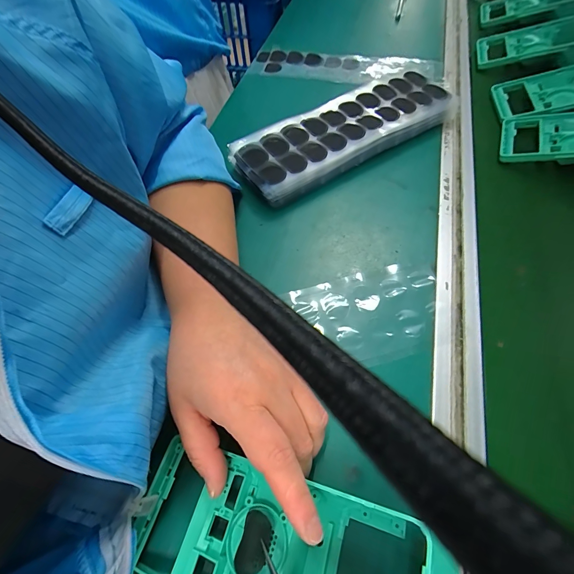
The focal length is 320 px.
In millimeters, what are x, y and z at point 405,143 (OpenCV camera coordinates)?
(145, -176, 391)

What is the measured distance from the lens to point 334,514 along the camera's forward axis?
7.99 inches

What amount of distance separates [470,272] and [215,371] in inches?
9.89

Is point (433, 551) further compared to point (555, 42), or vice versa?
point (555, 42)

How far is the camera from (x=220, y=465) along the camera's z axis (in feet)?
0.647

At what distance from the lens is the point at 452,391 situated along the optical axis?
0.247m

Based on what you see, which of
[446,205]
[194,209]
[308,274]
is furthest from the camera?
[446,205]

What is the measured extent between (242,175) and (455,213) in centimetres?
23.6

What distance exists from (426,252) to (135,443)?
28.6cm

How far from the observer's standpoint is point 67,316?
163 mm

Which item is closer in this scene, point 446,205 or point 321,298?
point 321,298

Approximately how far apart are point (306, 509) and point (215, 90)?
0.581 meters

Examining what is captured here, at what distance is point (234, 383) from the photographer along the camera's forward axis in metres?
0.188

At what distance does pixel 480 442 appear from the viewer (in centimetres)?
22.9

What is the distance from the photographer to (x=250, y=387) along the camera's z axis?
188 mm

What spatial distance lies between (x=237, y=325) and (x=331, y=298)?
0.338 feet

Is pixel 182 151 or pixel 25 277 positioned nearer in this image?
pixel 25 277

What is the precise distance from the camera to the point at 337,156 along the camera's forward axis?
35.5 centimetres

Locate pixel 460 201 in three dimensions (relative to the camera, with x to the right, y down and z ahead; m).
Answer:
(0.184, -0.091, 0.342)

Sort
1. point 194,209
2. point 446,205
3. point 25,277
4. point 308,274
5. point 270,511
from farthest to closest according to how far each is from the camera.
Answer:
point 446,205 → point 308,274 → point 194,209 → point 270,511 → point 25,277

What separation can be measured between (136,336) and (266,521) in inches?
5.69

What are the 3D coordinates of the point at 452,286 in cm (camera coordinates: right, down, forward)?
(15.3, -0.1, 29.6)

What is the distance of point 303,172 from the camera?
34.7 centimetres
